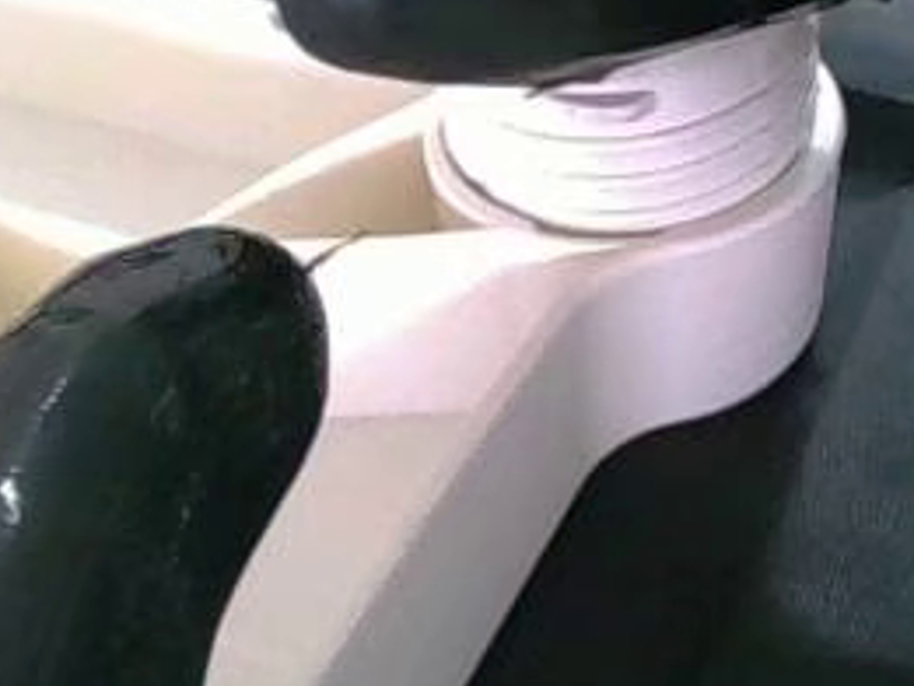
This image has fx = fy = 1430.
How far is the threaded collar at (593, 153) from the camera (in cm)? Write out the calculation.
Physical span ≈ 5.3 cm
Endpoints: (448, 184), (815, 107)
Span in pixels = √((815 − 448)² + (184 − 107)²) = 375 px
Depth = focal length × physical span ÷ span in pixels = 1430 × 5.3 ÷ 375 = 20.2 cm
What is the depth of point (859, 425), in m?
0.223
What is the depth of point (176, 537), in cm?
7.3
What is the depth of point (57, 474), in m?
0.067
